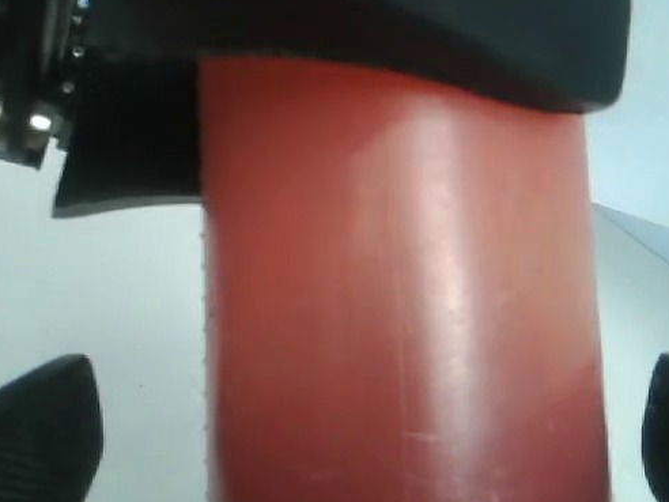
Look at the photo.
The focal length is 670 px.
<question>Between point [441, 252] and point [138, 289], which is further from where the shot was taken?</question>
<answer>point [138, 289]</answer>
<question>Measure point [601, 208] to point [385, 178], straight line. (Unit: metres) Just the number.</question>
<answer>0.557</answer>
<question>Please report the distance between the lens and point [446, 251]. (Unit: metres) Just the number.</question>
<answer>0.076</answer>
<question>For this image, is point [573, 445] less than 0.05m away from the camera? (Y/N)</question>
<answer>N.</answer>
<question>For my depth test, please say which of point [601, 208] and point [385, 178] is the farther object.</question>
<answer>point [601, 208]</answer>
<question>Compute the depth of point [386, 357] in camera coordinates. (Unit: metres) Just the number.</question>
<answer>0.074</answer>
